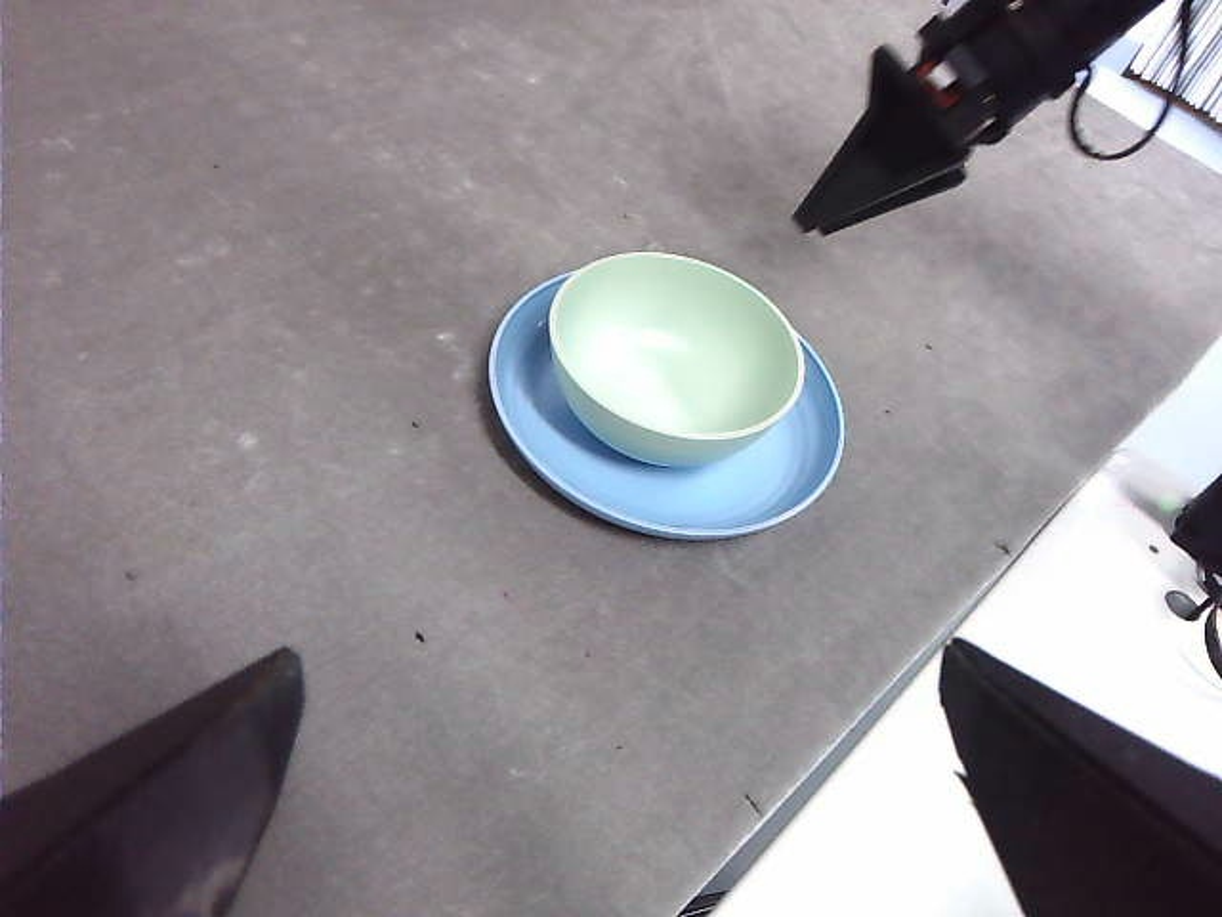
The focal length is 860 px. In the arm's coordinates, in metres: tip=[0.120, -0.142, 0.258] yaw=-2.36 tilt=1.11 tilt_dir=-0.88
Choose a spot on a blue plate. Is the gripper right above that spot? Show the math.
Blue plate: at (757, 488)
Where the gripper would land: below the picture
Gap right in the picture ≈ 0.112 m
Gap up in the picture ≈ 0.240 m
Picture right, in the arm's axes = (cos(yaw), sin(yaw)) = (cos(-2.36), sin(-2.36)) = (-0.710, -0.704)
Picture up, in the arm's axes = (-sin(yaw), cos(yaw)) = (0.704, -0.710)
Move = gap right × picture right + gap up × picture up = 0.112 × (-0.710, -0.704) + 0.240 × (0.704, -0.710) = (0.089, -0.249) m
Target = tip + move = (0.120, -0.142) + (0.089, -0.249) = (0.209, -0.391) m
Length of the move = √(0.089² + (-0.249)²) = 0.264 m
Lined up (within 0.02 m)? 0.264 ≥ 0.02, so no
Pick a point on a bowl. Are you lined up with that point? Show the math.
Bowl: at (676, 358)
Where the gripper would land: below the picture
Gap right in the picture ≈ 0.072 m
Gap up in the picture ≈ 0.335 m
Picture right, in the arm's axes = (cos(yaw), sin(yaw)) = (cos(-2.36), sin(-2.36)) = (-0.710, -0.704)
Picture up, in the arm's axes = (-sin(yaw), cos(yaw)) = (0.704, -0.710)
Move = gap right × picture right + gap up × picture up = 0.072 × (-0.710, -0.704) + 0.335 × (0.704, -0.710) = (0.185, -0.289) m
Target = tip + move = (0.120, -0.142) + (0.185, -0.289) = (0.305, -0.431) m
Length of the move = √(0.185² + (-0.289)²) = 0.343 m
Lined up (within 0.02 m)? 0.343 ≥ 0.02, so no
